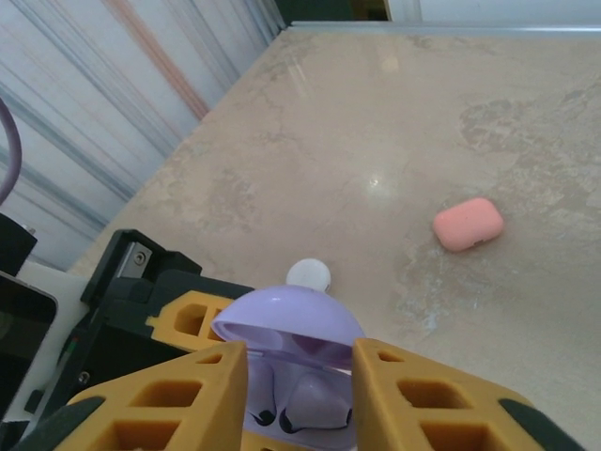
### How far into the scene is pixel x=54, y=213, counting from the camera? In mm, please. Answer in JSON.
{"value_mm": 634}

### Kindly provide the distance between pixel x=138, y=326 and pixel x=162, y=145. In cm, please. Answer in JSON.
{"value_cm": 67.2}

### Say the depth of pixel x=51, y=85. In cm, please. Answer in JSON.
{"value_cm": 57.3}

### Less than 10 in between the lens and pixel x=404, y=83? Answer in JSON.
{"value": false}

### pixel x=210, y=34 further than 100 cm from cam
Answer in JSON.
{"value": false}

